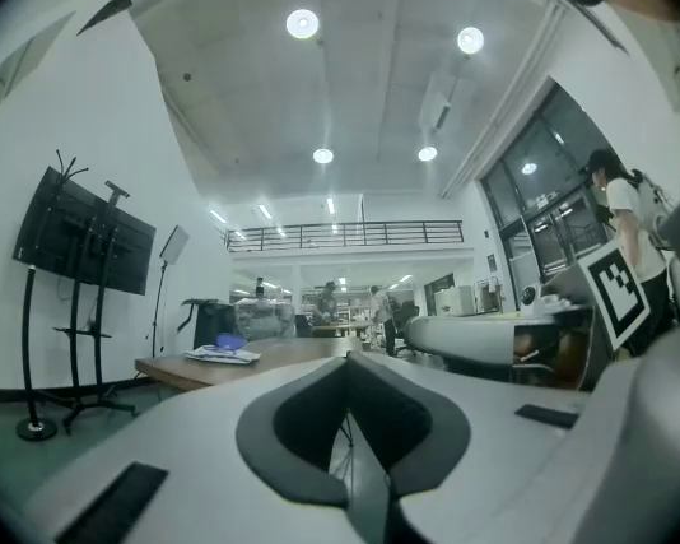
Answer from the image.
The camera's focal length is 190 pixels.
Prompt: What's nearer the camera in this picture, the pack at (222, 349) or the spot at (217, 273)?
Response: The pack at (222, 349)

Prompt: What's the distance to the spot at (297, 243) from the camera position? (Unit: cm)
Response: About 591.3 cm

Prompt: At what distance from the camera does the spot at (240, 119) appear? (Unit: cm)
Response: About 380.1 cm

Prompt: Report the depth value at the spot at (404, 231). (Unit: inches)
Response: About 229.2 in

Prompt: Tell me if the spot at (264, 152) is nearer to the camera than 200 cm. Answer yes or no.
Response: No

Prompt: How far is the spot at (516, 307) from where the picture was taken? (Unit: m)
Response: About 4.006 m

